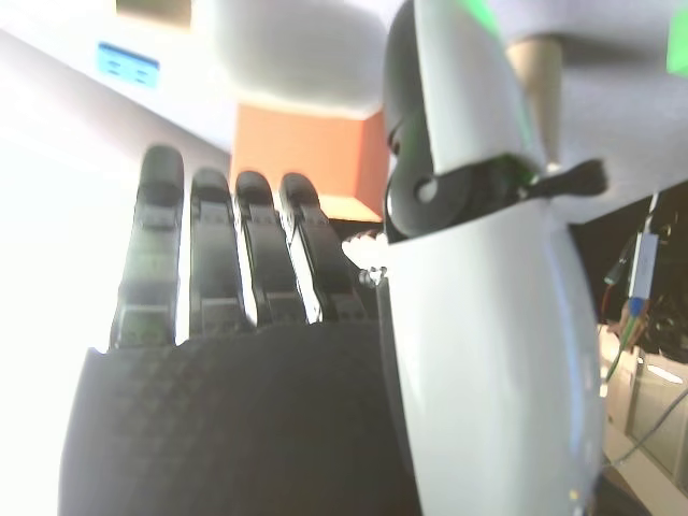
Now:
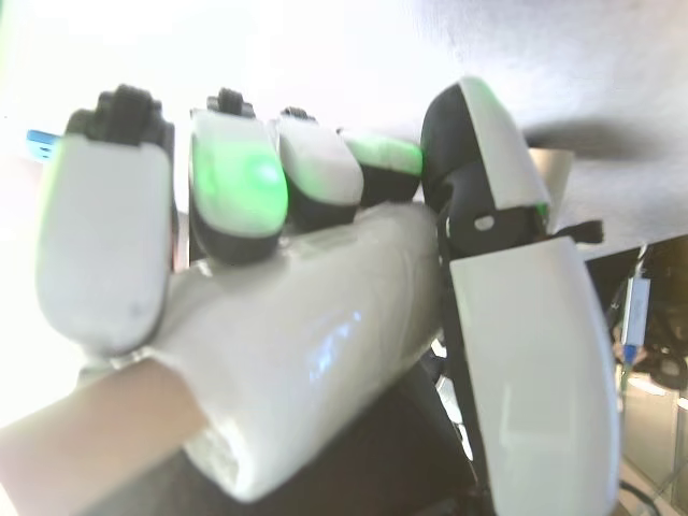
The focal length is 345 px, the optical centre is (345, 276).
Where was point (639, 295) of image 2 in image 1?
[647, 250]
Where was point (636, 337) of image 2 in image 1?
[643, 291]
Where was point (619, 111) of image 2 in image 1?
[607, 20]
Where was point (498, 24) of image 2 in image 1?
out of view
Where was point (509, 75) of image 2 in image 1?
out of view
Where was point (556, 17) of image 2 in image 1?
out of view
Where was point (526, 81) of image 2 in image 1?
out of view
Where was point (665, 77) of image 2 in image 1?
out of view
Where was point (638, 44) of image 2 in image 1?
out of view
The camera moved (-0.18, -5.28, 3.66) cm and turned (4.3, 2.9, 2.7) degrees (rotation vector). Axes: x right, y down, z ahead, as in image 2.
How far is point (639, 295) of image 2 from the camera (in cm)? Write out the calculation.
In image 1: (647, 250)
Lens distortion: too large to triangulate
Depth by eye ≈ 46.8 cm
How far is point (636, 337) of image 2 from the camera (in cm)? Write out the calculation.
In image 1: (643, 291)
Lens distortion: too large to triangulate
Depth by eye ≈ 47.6 cm
